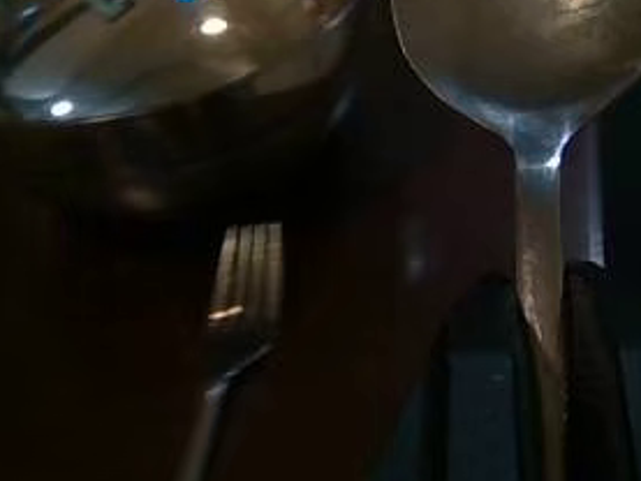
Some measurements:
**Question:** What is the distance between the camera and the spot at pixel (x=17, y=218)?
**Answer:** ~39.0cm

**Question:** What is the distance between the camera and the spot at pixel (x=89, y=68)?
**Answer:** ~38.8cm

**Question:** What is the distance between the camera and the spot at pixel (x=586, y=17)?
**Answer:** ~11.5cm

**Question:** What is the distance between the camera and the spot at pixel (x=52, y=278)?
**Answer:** ~35.6cm

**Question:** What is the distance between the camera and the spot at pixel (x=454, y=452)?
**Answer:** ~7.6cm

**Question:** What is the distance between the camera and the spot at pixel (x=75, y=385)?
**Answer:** ~31.1cm

